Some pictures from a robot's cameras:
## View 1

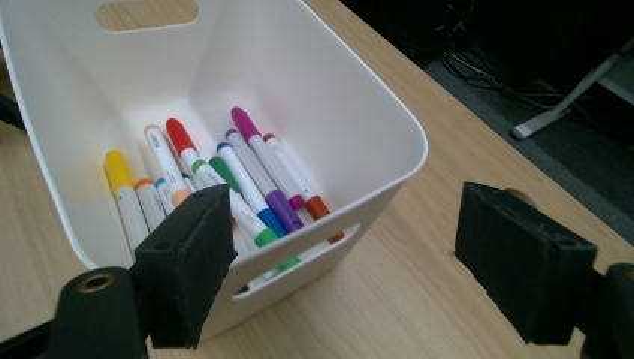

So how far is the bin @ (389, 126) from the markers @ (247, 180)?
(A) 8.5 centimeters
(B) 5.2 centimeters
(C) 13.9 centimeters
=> (C) 13.9 centimeters
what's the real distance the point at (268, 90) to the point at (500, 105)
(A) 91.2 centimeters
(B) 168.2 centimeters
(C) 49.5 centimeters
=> (B) 168.2 centimeters
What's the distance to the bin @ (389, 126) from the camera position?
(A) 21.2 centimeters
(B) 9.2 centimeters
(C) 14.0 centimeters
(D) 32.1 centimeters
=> (A) 21.2 centimeters
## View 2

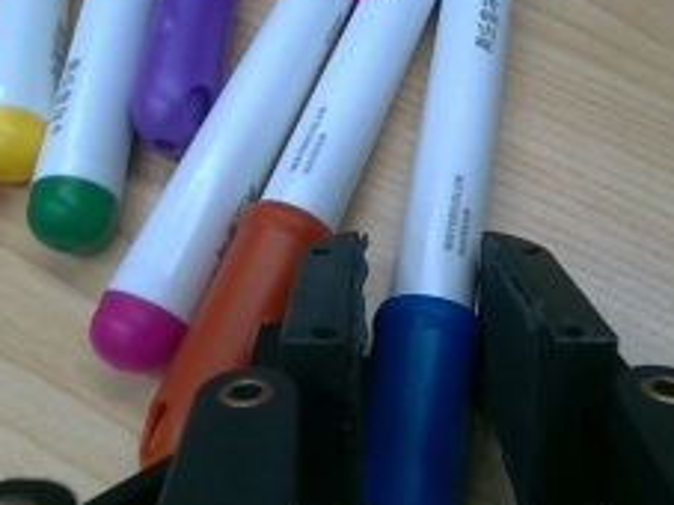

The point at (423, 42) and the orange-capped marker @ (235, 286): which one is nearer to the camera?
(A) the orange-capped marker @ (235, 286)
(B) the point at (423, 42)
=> (A) the orange-capped marker @ (235, 286)
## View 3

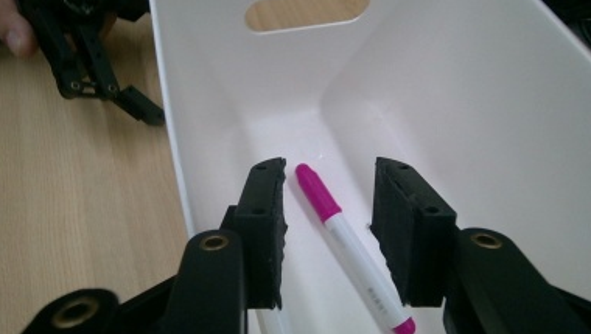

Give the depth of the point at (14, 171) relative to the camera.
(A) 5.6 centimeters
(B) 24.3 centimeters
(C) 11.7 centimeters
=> (B) 24.3 centimeters
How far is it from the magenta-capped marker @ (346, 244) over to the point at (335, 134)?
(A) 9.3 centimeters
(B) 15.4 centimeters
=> (A) 9.3 centimeters
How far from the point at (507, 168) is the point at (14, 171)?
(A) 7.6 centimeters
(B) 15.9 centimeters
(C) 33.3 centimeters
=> (C) 33.3 centimeters
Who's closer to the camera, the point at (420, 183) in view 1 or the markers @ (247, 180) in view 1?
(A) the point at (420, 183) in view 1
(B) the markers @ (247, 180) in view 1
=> (B) the markers @ (247, 180) in view 1
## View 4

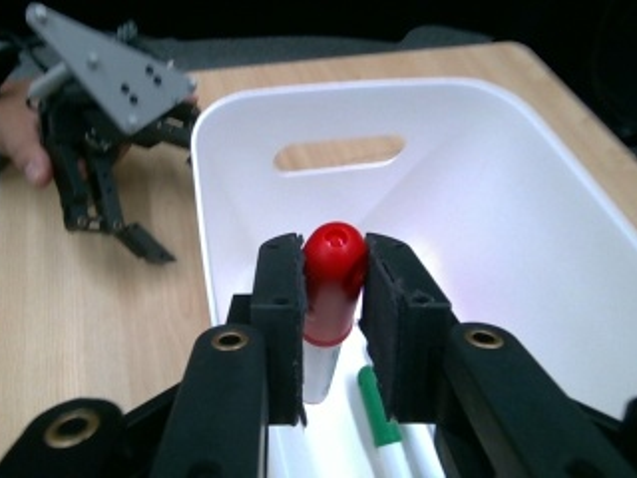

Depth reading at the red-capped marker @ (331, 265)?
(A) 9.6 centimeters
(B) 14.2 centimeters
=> (A) 9.6 centimeters
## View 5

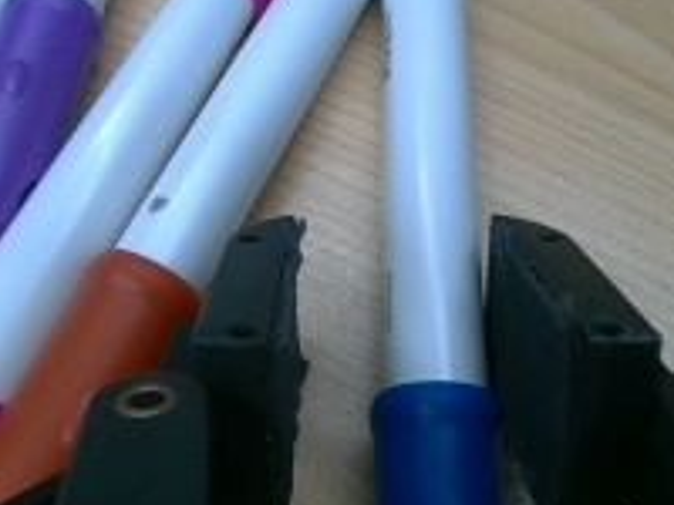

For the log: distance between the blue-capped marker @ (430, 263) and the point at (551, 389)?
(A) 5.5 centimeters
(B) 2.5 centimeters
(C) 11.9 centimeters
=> (B) 2.5 centimeters
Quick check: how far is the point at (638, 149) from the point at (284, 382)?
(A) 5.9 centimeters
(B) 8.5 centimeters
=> (B) 8.5 centimeters
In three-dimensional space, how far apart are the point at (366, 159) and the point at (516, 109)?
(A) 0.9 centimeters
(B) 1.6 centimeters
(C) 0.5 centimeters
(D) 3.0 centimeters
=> (D) 3.0 centimeters
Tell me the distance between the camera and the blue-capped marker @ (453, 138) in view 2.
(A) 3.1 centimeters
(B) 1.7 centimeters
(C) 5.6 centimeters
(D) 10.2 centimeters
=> (D) 10.2 centimeters
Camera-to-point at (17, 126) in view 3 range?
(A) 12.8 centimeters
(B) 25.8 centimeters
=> (B) 25.8 centimeters
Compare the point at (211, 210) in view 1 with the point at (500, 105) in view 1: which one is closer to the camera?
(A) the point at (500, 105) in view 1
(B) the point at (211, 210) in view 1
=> (B) the point at (211, 210) in view 1
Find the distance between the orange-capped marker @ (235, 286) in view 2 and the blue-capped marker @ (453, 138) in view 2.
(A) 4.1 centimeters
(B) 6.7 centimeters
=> (A) 4.1 centimeters
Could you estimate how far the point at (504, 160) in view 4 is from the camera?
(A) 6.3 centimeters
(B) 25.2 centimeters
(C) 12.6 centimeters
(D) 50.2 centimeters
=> (B) 25.2 centimeters
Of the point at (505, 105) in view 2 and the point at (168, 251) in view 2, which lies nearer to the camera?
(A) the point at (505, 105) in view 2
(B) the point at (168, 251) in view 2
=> (B) the point at (168, 251) in view 2
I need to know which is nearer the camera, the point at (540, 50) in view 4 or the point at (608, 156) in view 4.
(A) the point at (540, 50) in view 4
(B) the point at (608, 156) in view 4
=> (B) the point at (608, 156) in view 4
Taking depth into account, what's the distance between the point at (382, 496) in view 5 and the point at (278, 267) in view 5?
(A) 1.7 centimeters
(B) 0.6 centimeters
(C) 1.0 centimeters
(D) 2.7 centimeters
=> (D) 2.7 centimeters
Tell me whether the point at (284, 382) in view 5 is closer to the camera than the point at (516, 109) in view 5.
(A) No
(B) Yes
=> (B) Yes
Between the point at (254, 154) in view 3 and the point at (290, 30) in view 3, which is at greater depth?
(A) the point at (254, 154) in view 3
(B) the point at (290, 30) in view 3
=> (A) the point at (254, 154) in view 3
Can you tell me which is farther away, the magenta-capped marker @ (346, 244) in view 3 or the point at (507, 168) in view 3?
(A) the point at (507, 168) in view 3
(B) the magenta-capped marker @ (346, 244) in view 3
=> (B) the magenta-capped marker @ (346, 244) in view 3
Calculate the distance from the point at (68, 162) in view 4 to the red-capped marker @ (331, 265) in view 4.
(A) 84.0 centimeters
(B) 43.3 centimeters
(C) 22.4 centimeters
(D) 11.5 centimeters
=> (C) 22.4 centimeters
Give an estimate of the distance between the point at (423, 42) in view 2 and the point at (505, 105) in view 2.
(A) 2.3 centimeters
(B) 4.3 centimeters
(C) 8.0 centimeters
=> (A) 2.3 centimeters
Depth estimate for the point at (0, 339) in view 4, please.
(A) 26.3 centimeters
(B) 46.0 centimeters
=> (A) 26.3 centimeters
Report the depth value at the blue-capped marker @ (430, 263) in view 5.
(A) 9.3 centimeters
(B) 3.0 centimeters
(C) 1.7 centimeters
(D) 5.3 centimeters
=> (A) 9.3 centimeters
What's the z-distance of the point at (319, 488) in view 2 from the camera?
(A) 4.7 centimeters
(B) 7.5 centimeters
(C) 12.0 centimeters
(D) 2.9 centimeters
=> (B) 7.5 centimeters
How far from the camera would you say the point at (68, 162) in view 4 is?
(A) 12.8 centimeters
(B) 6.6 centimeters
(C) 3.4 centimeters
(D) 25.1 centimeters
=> (D) 25.1 centimeters
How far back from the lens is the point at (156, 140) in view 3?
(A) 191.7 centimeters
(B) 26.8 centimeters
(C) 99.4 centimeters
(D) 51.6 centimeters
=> (B) 26.8 centimeters
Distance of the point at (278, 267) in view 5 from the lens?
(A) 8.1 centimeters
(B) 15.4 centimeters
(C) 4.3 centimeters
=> (A) 8.1 centimeters
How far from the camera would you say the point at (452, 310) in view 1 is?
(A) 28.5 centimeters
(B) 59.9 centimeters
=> (A) 28.5 centimeters
